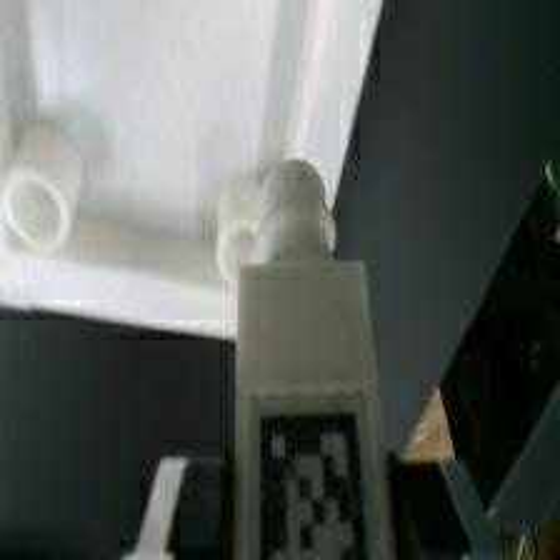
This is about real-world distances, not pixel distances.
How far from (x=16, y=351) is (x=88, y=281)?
0.107 metres

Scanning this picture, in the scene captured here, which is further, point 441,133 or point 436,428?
point 436,428

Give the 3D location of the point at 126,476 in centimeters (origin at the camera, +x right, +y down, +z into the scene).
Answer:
(-15.1, 10.8, 37.9)

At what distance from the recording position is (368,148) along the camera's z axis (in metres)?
0.246

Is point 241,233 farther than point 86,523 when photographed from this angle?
No

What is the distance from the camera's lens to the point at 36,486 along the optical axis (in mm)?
375

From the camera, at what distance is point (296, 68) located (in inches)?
8.58

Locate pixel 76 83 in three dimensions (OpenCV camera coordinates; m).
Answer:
(-0.110, -0.057, 0.211)

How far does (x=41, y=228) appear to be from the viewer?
0.718ft

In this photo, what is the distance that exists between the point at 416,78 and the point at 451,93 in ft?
0.077

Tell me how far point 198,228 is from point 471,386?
4.095 feet

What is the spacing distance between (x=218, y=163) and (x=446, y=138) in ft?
0.464

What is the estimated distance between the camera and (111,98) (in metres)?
0.217

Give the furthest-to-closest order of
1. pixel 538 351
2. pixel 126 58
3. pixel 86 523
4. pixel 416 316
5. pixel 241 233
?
pixel 538 351
pixel 86 523
pixel 416 316
pixel 241 233
pixel 126 58

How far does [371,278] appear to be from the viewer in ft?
0.961

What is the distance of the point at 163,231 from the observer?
0.836 ft

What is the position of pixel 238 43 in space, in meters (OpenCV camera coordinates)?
(-0.024, -0.070, 0.211)

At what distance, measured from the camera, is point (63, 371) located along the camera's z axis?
310mm

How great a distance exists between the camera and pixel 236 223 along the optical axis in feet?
0.740

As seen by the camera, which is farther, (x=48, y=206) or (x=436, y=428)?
(x=436, y=428)

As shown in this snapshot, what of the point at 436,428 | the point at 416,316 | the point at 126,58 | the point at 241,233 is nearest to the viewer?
the point at 126,58

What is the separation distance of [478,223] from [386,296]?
0.229 ft

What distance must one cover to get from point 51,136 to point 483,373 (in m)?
1.305
